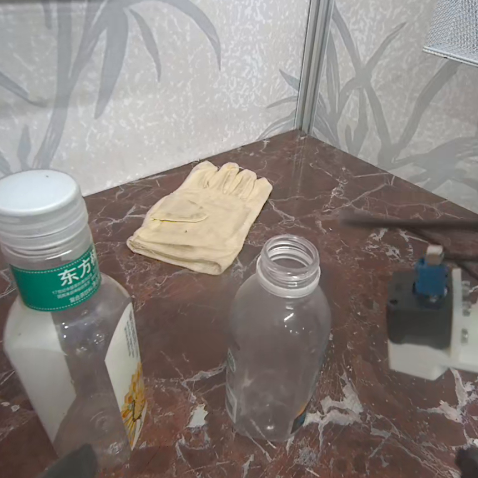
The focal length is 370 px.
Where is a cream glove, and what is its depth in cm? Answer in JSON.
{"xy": [196, 225], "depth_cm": 51.4}
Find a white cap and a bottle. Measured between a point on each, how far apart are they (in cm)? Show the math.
White cap: pixel (38, 213), depth ≈ 16.8 cm
Bottle: pixel (282, 317), depth ≈ 23.5 cm
Gap across the image ≈ 12.4 cm
Depth gap = 23.5 - 16.8 = 6.7 cm
Total distance = √(gap across the image² + depth gap²) = √(12.4² + 6.7²) = 14.1 cm
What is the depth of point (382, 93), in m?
0.754
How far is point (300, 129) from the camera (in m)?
0.888
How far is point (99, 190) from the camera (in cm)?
59.4
